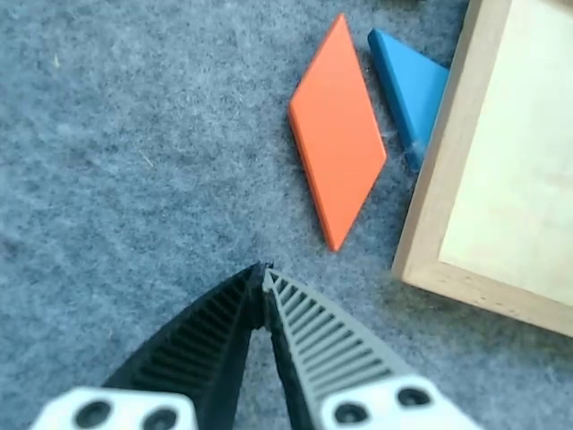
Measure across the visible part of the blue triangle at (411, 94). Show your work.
Actual size ≈ 2.0 cm
Edges: (387, 103), (445, 83)
Size in the image = √((445 − 387)² + (103 − 83)²) = 61 px
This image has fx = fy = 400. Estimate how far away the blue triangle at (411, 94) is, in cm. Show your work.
Depth = focal length × actual size ÷ size in the image = 400 × 2.0 ÷ 61 = 13.1 cm
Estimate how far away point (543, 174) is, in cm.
13.7
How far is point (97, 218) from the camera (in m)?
0.126
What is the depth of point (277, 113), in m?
0.133
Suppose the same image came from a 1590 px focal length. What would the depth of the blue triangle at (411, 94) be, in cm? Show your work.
Depth = focal length × actual size ÷ size in the image = 1590 × 2.0 ÷ 61 = 52.1 cm
